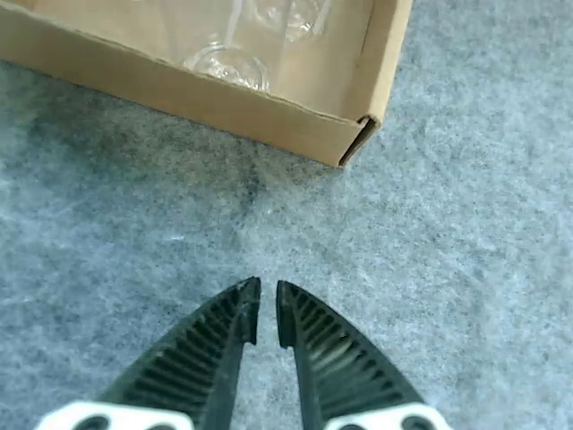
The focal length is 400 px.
How far does the camera sit from the spot at pixel column 6, row 199?
Close to 141 mm.
Which is closer to the camera if you compare the spot at pixel column 11, row 289 and the spot at pixel column 336, row 89?
That would be the spot at pixel column 11, row 289.
Please tell me the depth of the spot at pixel column 41, row 265 as seen from the camera.
Roughly 137 mm.
please estimate depth for the spot at pixel column 191, row 322
Looks like 102 mm.
What's the length of the vector from the spot at pixel column 9, row 392 to the spot at pixel column 6, row 199?
Somewhere around 64 mm.
Find the distance between the spot at pixel column 98, row 298 and the camera.
About 137 mm.
So how far away from us is the spot at pixel column 9, row 392 in this picture?
The camera is 124 mm from the spot at pixel column 9, row 392.
